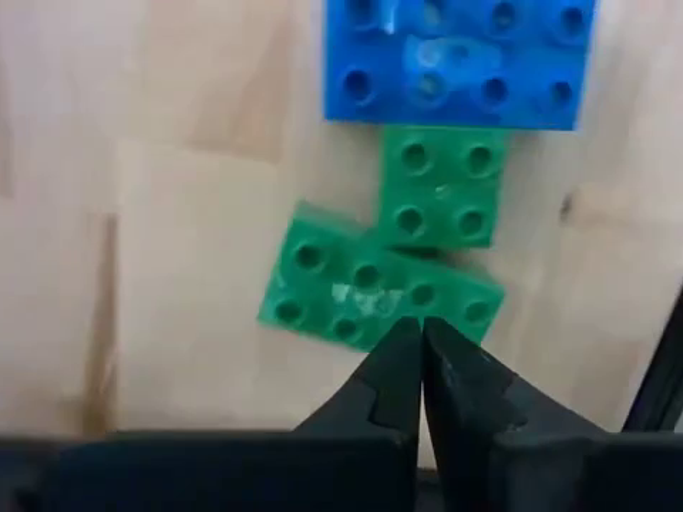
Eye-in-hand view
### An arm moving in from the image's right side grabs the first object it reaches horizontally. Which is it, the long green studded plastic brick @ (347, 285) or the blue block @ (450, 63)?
The blue block.

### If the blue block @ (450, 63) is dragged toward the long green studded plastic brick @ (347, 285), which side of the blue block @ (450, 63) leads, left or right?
Left.

